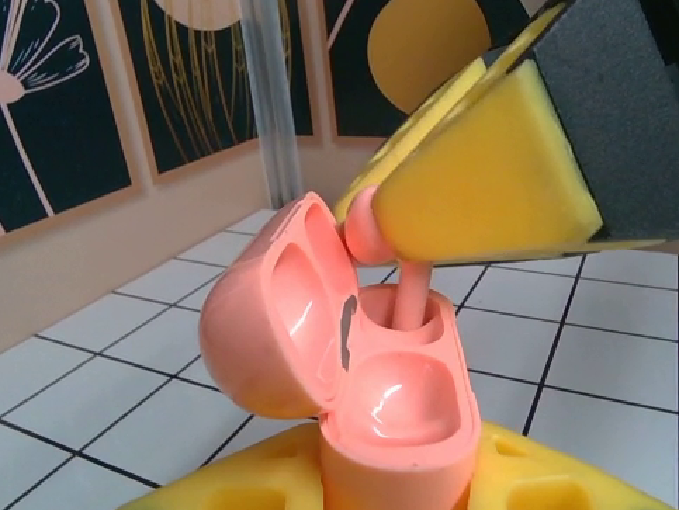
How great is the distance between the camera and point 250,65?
84.5 cm

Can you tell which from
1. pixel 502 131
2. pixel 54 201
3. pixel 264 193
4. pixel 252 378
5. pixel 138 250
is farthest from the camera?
pixel 264 193

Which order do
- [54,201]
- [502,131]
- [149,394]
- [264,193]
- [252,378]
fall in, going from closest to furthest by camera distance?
[252,378] < [502,131] < [149,394] < [54,201] < [264,193]

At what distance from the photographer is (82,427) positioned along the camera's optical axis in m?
0.453

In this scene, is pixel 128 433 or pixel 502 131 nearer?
pixel 502 131

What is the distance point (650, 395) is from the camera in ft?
1.343

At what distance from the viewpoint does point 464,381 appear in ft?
0.272

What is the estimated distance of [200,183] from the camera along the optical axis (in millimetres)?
786

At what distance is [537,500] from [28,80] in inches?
24.90

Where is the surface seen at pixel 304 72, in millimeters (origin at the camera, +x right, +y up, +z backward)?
(-52, 275, -841)

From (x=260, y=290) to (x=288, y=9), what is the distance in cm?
83.3

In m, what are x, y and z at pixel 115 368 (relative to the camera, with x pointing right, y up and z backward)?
(-0.205, -0.105, -0.526)

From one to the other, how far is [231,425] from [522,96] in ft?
1.300

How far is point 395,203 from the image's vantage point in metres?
0.106

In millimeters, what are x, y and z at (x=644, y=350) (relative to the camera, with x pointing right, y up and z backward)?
(262, -82, -459)

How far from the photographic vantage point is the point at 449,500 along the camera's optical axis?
0.067m

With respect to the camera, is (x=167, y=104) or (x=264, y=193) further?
(x=264, y=193)

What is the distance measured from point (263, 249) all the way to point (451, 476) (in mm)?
37

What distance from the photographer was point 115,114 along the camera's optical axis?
0.656 metres

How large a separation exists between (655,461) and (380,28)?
62.3cm

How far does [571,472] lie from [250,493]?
1.62 inches

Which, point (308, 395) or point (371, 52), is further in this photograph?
point (371, 52)

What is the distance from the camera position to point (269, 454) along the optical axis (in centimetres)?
7.9
